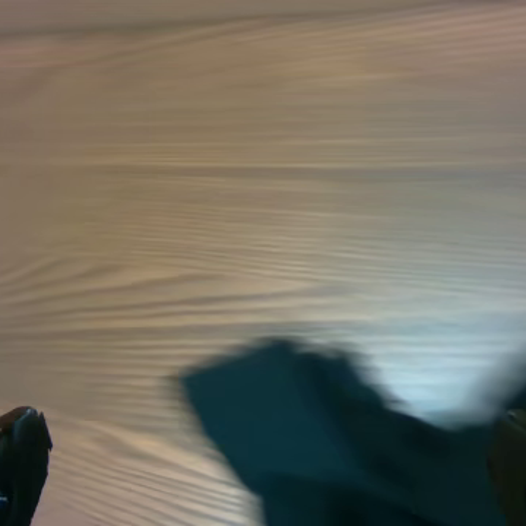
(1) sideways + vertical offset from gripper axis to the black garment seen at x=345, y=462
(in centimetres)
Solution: The gripper should go 4.6 cm to the right and 15.7 cm down.
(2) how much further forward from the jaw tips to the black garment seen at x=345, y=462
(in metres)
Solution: Looks like 0.137 m.
